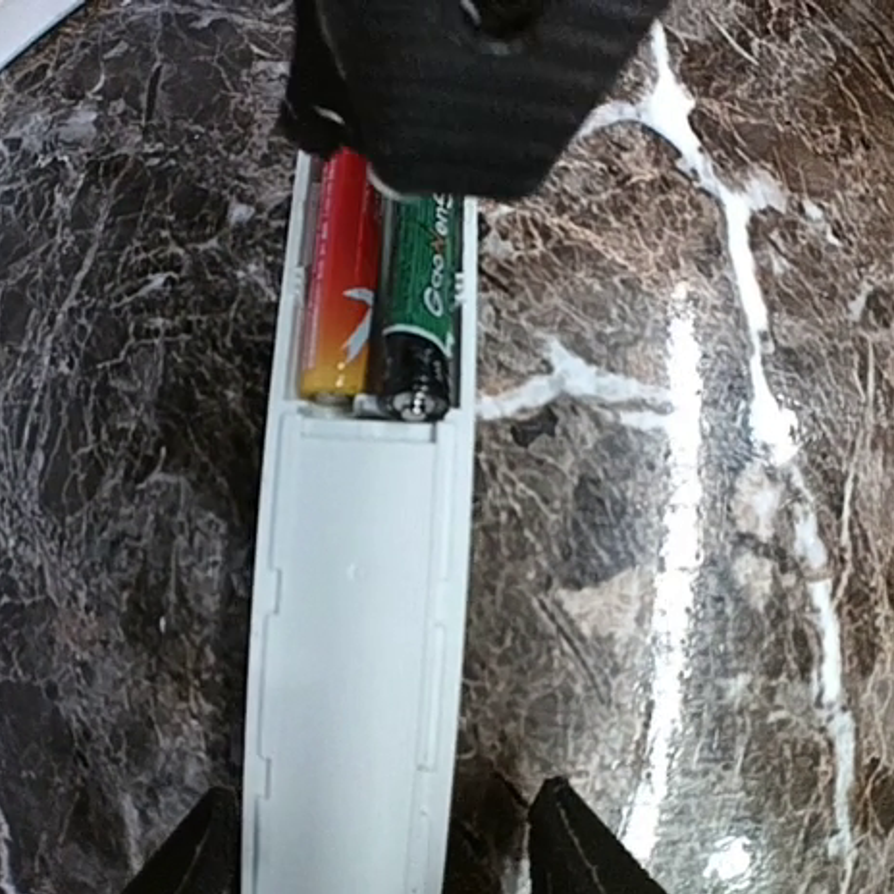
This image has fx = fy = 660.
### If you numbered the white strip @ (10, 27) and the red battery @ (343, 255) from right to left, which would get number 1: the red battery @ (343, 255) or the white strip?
the red battery

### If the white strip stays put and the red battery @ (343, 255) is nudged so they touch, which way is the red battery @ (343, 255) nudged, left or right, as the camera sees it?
left

